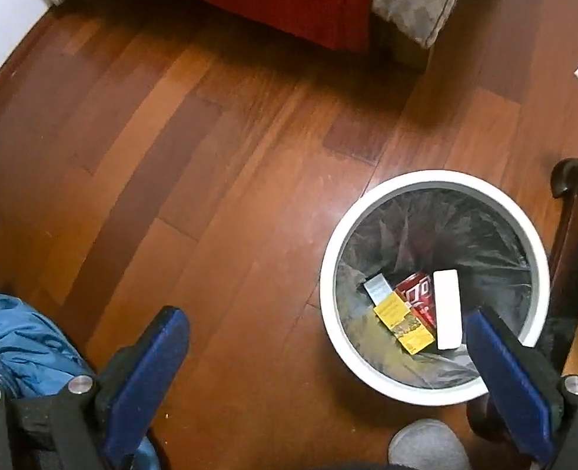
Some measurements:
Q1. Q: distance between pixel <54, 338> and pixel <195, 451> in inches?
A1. about 13.0 in

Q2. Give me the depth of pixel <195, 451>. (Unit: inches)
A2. about 22.9 in

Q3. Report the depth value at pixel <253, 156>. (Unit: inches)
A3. about 28.3 in

